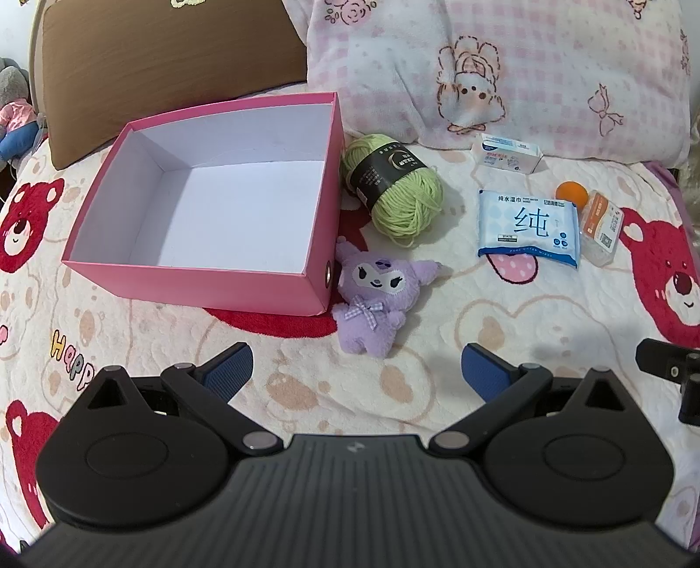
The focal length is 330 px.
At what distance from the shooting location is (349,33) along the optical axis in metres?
0.32

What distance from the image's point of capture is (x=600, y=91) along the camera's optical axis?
0.30 meters

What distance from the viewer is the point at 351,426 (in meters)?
0.27

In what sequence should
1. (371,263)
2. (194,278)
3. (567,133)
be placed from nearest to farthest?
(194,278) → (371,263) → (567,133)

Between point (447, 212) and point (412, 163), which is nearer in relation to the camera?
point (412, 163)

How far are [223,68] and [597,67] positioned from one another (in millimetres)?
542

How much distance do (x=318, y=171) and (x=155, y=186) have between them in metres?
0.24

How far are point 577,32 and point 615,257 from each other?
305 millimetres

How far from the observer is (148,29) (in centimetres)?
32.2

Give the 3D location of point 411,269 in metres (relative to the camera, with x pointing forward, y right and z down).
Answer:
(0.307, 0.054, 0.001)

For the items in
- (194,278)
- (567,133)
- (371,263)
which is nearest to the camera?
(194,278)

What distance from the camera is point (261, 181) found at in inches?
15.39

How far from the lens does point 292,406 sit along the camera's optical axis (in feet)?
0.92

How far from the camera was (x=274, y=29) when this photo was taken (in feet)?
1.17

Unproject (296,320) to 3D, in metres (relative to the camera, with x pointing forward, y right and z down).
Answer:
(0.318, -0.057, 0.051)

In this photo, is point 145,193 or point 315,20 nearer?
point 315,20

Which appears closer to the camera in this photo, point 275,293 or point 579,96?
point 275,293

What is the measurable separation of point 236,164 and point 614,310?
1.698ft

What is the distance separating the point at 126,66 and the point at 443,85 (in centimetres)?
48.8

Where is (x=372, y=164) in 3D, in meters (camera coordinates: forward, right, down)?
(0.317, 0.018, -0.105)

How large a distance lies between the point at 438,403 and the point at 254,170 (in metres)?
0.35

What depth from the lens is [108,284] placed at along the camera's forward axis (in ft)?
0.95

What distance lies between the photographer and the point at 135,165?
1.153ft
